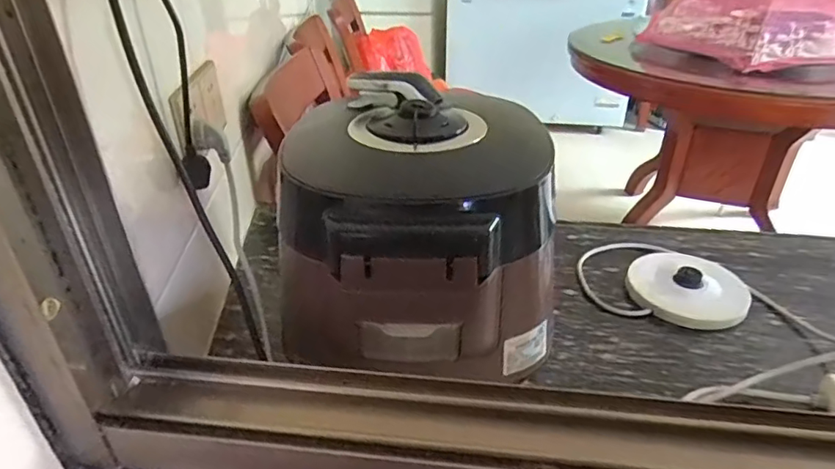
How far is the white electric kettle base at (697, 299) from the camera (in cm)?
72.9
